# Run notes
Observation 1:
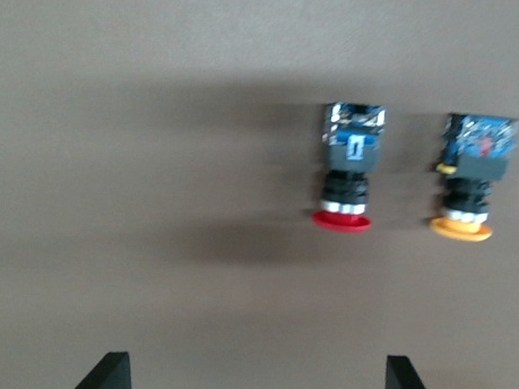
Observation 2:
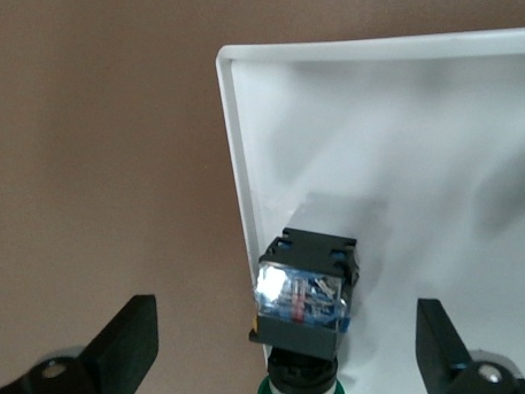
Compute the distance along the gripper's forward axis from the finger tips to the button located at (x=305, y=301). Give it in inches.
0.3 inches
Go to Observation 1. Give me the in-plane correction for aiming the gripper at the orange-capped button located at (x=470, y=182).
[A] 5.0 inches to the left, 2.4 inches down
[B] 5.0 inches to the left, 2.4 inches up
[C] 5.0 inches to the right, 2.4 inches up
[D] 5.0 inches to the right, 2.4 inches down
[C]
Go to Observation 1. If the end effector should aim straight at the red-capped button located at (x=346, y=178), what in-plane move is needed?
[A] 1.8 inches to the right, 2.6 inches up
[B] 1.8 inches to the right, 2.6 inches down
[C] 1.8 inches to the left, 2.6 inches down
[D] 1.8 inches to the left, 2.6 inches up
[A]
